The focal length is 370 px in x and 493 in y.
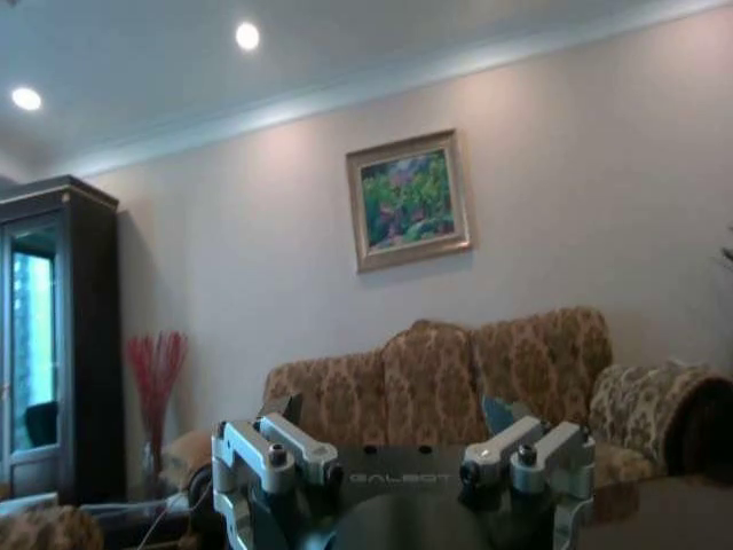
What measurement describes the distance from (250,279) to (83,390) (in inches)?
44.35

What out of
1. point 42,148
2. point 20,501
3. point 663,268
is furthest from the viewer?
point 42,148

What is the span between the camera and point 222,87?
102.98 inches

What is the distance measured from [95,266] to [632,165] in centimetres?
360.8

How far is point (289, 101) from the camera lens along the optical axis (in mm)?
2740

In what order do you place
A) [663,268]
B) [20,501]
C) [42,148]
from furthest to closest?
[42,148], [663,268], [20,501]

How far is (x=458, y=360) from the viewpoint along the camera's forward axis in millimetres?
2128

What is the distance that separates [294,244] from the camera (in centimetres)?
261.9

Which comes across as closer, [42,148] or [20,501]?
[20,501]

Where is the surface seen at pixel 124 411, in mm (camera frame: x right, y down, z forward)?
(-1740, 698, 2595)

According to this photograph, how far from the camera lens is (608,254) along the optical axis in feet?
7.690

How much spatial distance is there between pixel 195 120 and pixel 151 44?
565mm

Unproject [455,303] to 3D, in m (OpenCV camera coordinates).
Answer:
(0.546, 0.113, 2.433)

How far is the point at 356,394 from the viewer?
7.038 ft

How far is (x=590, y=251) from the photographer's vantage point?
235.9cm

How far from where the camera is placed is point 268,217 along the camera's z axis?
2.671 metres

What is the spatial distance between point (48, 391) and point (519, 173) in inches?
125.16

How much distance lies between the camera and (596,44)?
2.562 meters

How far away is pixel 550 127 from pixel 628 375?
1.366 metres

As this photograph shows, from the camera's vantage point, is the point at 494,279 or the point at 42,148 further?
the point at 42,148

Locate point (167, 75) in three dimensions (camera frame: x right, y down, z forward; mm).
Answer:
(-1351, -1016, 2453)

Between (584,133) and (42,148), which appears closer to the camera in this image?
(584,133)

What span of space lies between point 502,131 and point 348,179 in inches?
42.69
